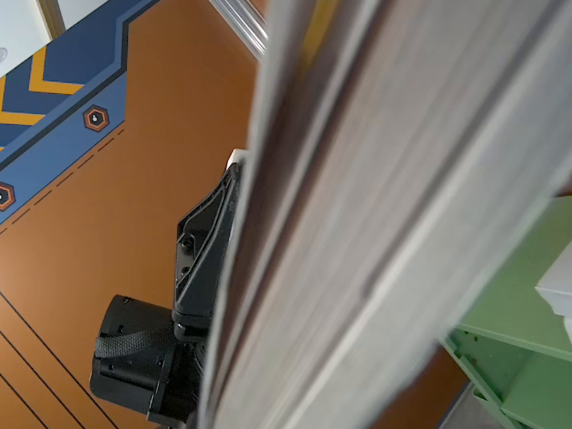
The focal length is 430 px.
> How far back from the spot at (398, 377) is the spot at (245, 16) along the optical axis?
It's 28.9 inches farther away.
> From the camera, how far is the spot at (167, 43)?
It's roughly 30.1 inches from the lens.
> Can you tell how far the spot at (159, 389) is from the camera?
Its depth is about 12.3 inches.
